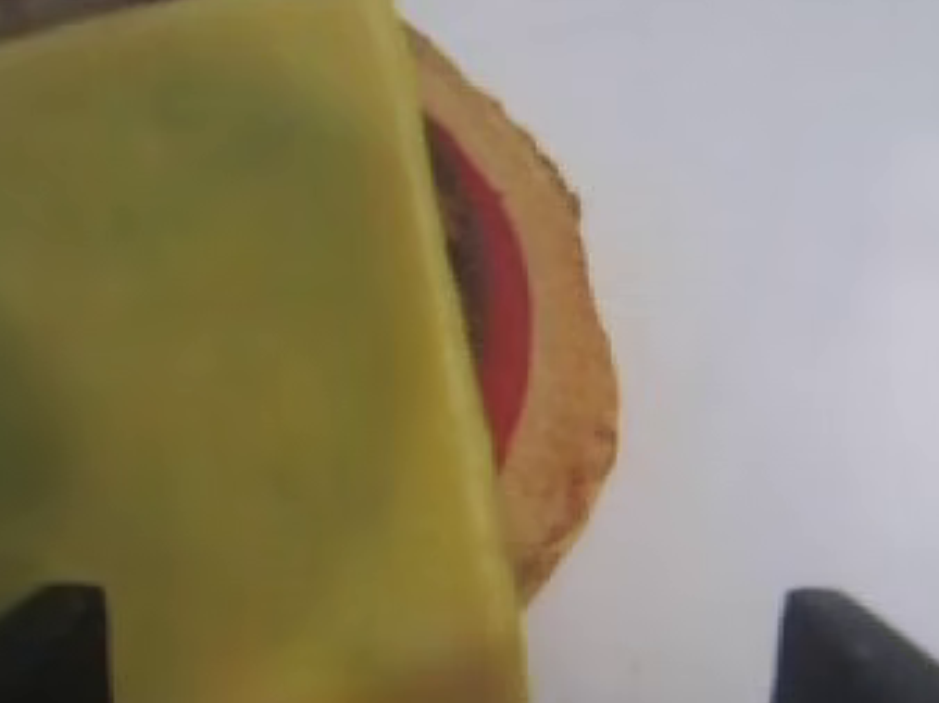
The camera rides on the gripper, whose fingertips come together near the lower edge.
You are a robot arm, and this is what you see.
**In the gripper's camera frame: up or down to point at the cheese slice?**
up

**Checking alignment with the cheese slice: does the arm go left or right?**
left

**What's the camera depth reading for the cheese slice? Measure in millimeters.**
147 mm

